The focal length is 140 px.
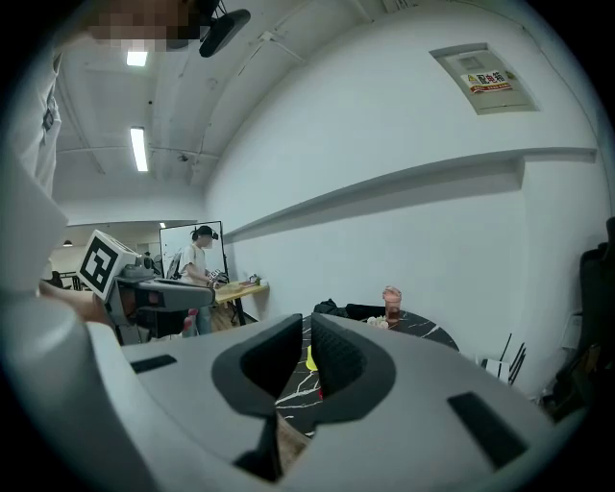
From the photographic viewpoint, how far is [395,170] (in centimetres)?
59.1

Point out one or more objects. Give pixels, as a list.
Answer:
- yellow cup (309, 360)

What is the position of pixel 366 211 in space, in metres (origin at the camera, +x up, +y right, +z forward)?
(0.204, 0.381, 0.866)

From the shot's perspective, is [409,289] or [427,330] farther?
[409,289]

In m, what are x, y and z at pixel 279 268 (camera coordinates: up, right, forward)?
(-0.263, -0.292, 1.517)

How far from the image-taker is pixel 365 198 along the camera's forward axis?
862 mm

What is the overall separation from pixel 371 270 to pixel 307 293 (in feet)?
2.037

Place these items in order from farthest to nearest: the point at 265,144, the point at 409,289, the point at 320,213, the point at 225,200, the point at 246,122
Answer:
the point at 225,200, the point at 246,122, the point at 265,144, the point at 320,213, the point at 409,289

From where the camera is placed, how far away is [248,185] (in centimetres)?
157.4

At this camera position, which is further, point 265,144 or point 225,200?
point 225,200

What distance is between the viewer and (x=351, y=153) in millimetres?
732

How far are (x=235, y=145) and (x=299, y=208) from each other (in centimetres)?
175.3

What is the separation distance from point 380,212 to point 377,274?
0.380 metres

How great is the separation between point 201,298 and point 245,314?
2628 mm

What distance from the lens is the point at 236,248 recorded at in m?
2.282

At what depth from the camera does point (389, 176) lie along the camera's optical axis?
0.651 m

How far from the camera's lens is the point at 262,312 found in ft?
6.106

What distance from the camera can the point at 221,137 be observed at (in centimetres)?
189.2
